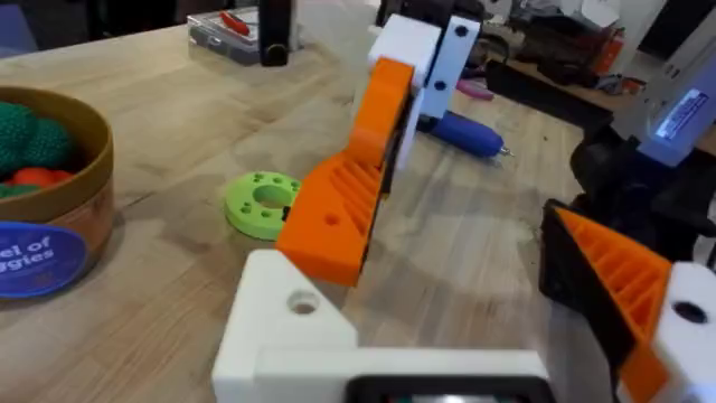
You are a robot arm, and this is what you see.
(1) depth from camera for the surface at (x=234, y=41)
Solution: It's roughly 66.7 cm from the lens.
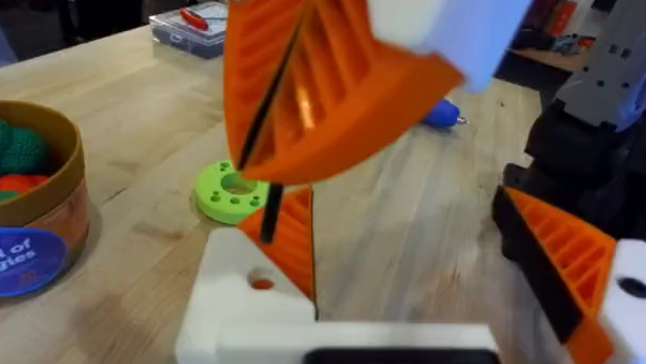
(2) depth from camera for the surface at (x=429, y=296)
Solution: It's roughly 35.8 cm from the lens.
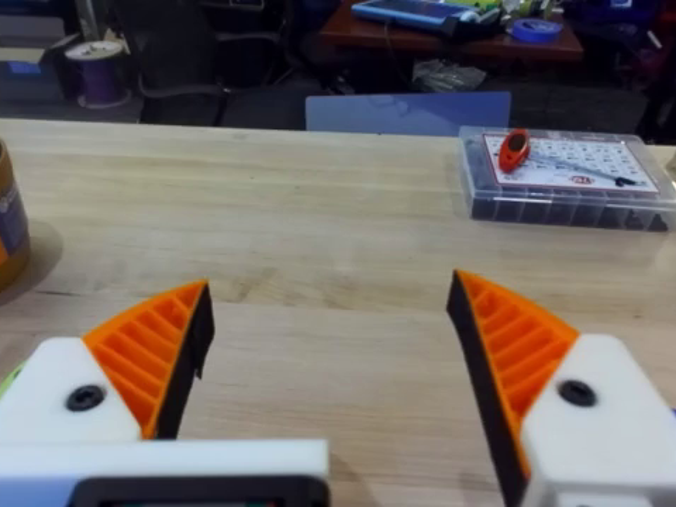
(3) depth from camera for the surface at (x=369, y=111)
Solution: It's roughly 149.7 cm from the lens.
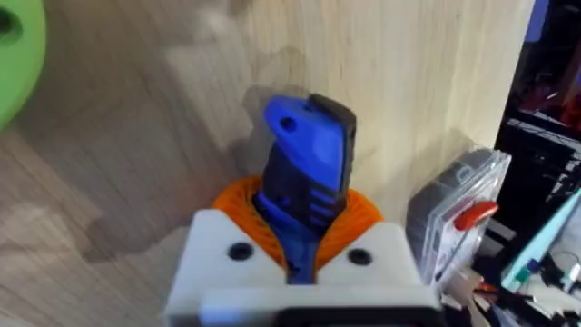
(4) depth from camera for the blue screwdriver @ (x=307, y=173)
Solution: It's roughly 14.2 cm from the lens.
